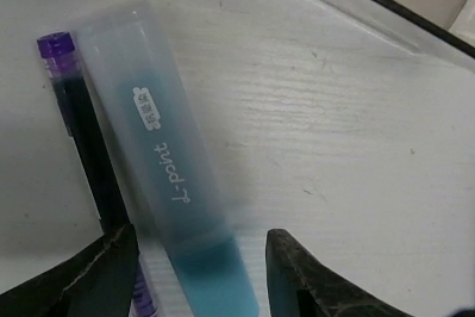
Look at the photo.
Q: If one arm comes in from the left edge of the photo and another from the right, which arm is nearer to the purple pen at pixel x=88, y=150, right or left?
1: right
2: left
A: 2
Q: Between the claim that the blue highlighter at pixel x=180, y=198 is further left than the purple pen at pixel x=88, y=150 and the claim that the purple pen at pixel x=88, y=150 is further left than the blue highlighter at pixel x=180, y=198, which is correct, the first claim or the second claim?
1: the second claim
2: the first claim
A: 1
